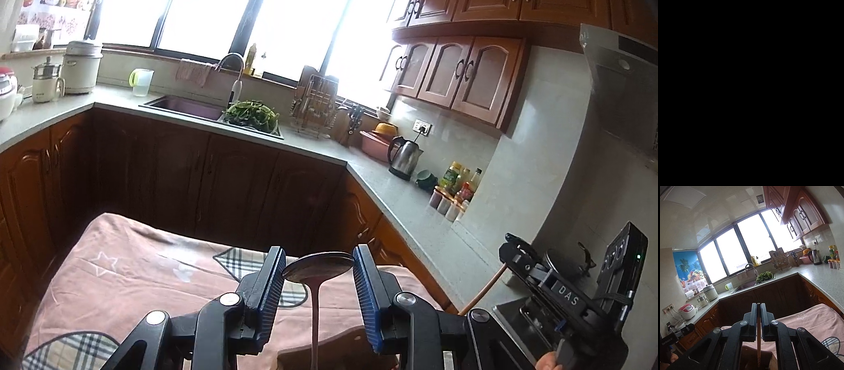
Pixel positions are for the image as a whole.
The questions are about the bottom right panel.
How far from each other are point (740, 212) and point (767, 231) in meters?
0.750

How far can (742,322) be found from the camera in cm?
7.7

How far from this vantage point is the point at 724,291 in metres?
2.082

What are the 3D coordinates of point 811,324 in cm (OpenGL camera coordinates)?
(29.8, -23.5, -31.9)

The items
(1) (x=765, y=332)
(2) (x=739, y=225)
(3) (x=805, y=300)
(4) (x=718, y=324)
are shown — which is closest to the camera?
(1) (x=765, y=332)

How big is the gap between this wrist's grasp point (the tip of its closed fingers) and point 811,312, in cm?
45.8

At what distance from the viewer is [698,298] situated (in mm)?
1425

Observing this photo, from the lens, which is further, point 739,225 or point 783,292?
point 739,225

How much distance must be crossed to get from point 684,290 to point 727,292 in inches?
40.38

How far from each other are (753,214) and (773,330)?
2.262 metres

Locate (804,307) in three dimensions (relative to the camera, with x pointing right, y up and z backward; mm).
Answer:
(846, -476, -1167)

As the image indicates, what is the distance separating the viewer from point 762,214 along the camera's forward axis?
1.688m

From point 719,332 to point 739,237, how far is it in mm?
2146

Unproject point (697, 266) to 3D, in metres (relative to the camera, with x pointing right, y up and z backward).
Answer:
(-1.524, 0.334, -2.098)

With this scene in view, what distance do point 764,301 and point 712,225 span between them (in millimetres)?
1880

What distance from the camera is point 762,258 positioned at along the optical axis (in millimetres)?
1916

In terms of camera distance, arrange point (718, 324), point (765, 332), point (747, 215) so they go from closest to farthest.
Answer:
point (765, 332)
point (718, 324)
point (747, 215)

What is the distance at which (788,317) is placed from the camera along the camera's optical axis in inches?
18.40

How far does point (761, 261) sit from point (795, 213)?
1.245 meters

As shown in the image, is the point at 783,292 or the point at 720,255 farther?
the point at 720,255

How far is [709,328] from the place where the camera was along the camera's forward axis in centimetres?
104.7

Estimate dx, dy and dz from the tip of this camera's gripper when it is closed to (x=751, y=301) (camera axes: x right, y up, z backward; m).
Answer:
(-0.022, -0.338, -1.249)

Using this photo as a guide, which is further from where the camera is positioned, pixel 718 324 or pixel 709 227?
pixel 709 227

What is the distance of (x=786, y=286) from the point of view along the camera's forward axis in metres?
1.192

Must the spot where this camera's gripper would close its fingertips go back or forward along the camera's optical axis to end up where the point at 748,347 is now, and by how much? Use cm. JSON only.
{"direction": "forward", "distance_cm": 6.4}

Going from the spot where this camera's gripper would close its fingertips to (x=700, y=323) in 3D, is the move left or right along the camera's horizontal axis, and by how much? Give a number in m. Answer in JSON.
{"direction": "left", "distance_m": 0.755}

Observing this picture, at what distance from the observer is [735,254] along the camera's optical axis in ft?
6.775
